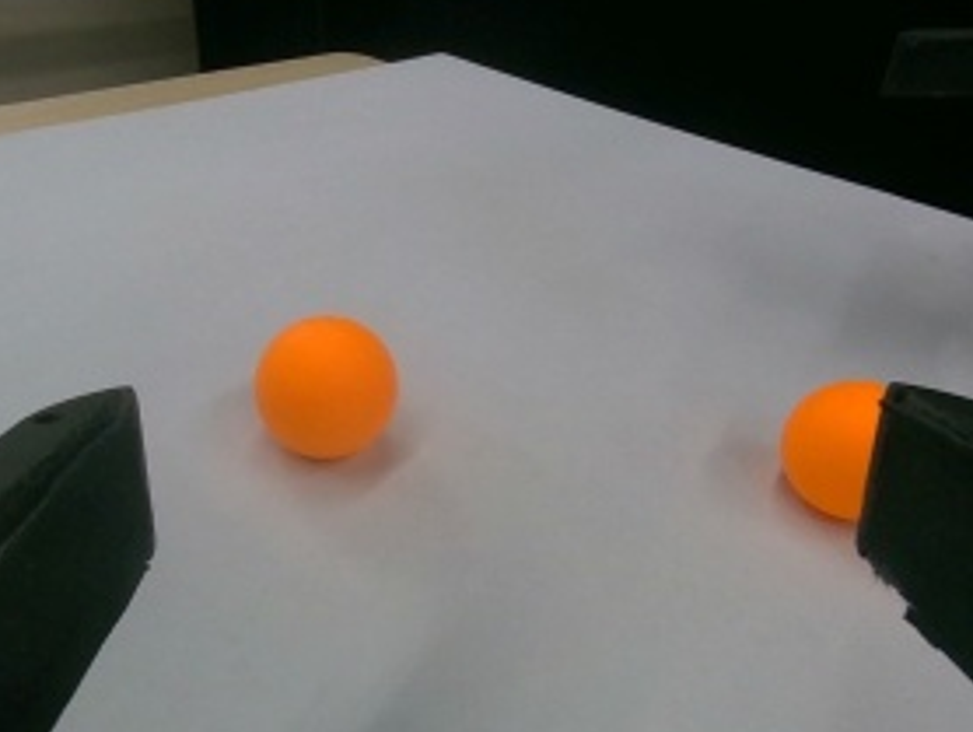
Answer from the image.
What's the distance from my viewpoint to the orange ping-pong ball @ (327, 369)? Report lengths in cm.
~20.0 cm.
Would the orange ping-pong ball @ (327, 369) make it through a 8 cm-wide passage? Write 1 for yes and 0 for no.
1
